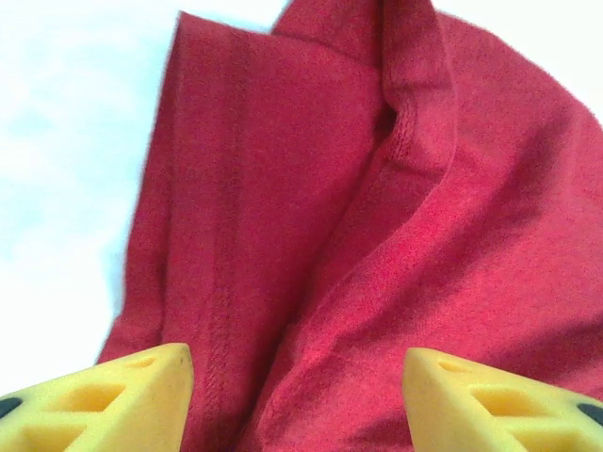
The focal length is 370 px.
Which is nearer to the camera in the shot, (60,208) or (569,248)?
(60,208)

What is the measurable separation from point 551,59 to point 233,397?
240 mm

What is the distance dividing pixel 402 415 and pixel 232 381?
77mm

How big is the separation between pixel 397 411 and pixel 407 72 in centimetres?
14.7

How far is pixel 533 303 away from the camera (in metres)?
0.188

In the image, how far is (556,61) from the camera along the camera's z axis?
0.207 meters

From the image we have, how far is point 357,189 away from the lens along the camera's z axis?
6.38 inches

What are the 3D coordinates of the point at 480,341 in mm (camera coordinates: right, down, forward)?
(88, 54, 176)

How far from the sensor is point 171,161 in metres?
0.137

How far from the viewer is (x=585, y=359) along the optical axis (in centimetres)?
19.4

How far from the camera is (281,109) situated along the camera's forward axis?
0.150 m

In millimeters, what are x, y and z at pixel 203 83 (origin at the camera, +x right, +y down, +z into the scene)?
(-35, -55, 139)

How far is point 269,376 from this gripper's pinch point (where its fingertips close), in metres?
0.053

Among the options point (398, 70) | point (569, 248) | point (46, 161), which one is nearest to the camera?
point (46, 161)

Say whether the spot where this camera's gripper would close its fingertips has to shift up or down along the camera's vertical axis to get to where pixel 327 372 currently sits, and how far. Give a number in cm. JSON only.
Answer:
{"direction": "down", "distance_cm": 2.3}

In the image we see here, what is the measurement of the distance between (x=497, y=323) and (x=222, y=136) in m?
0.156

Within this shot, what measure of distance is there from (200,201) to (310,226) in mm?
46

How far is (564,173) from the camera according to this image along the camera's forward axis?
0.181m

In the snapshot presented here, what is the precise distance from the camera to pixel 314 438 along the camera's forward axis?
147 mm

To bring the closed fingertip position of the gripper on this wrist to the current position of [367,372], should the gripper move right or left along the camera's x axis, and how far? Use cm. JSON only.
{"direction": "right", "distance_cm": 2.9}

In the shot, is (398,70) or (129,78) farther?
(398,70)

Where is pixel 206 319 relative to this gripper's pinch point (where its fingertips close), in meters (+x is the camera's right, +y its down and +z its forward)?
(-0.034, 0.000, 0.045)

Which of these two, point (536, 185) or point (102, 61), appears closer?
point (102, 61)

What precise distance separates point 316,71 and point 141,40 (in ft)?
0.224

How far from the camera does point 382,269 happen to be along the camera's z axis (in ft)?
0.515

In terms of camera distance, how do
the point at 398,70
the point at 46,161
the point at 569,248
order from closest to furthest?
the point at 46,161
the point at 398,70
the point at 569,248

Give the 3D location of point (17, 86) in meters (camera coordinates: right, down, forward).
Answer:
(-0.093, -0.048, 0.123)
